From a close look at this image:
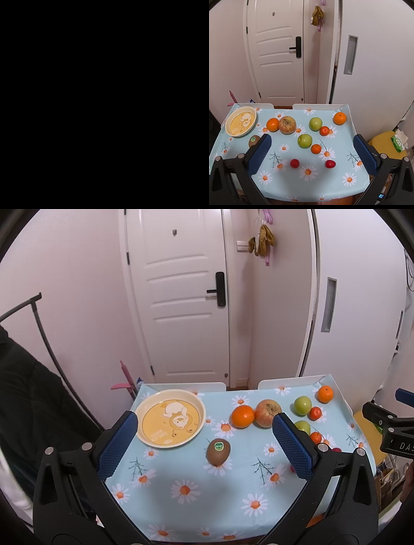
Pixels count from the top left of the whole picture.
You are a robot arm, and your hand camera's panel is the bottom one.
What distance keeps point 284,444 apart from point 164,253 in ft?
4.230

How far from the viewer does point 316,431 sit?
12.88 inches

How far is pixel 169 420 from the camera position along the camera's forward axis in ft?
1.346

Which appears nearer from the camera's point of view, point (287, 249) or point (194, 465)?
point (194, 465)

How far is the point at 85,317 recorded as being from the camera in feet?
2.202

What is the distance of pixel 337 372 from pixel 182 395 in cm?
67.5

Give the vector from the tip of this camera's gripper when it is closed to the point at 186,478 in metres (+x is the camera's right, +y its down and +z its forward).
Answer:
(-0.041, 0.202, 0.144)

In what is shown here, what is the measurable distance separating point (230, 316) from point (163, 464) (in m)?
1.140

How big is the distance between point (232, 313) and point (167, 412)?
3.259 feet

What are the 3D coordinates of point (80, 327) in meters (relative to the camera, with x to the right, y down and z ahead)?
(-0.674, -0.211, 0.641)

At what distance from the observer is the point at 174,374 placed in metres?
1.557

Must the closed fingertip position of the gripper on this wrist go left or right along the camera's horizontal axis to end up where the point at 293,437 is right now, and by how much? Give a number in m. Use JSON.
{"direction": "right", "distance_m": 0.052}

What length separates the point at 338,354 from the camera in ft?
1.607

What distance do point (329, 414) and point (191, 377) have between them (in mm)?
1321

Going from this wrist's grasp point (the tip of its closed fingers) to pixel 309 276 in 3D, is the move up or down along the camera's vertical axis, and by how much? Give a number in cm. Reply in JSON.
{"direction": "up", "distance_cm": 31.6}

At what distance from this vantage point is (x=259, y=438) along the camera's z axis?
0.347 meters

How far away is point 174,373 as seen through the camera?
5.078ft

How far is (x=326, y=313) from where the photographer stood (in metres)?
0.404

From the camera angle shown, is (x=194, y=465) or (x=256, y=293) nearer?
(x=194, y=465)

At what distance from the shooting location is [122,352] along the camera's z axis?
108.2cm

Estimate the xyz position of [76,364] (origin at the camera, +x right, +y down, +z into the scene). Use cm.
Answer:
(-66.9, -1.5, 61.5)

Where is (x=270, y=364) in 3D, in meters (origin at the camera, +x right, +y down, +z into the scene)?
(0.373, -0.017, 0.880)

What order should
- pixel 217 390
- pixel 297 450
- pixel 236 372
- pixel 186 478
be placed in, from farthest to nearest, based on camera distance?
1. pixel 236 372
2. pixel 217 390
3. pixel 186 478
4. pixel 297 450

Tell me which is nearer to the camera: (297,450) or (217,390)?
(297,450)

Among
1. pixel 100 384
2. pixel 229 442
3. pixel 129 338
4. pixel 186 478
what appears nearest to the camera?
pixel 186 478

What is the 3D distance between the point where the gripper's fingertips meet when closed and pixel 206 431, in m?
0.282

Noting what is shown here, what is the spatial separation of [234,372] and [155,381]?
0.817 metres
